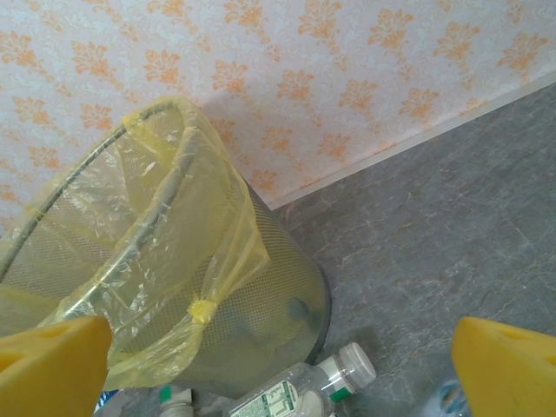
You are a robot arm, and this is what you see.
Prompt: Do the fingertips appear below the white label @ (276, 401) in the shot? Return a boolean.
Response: false

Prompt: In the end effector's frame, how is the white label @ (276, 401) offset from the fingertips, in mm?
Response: 5mm left, 249mm down, 147mm forward

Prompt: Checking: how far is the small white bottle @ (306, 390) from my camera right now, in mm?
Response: ~334mm

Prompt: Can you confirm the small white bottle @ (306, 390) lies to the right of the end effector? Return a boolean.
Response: true

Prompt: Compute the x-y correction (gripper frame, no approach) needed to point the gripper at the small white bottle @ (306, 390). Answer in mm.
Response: 24mm right, 239mm down

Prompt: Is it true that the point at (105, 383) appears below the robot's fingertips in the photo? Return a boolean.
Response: true

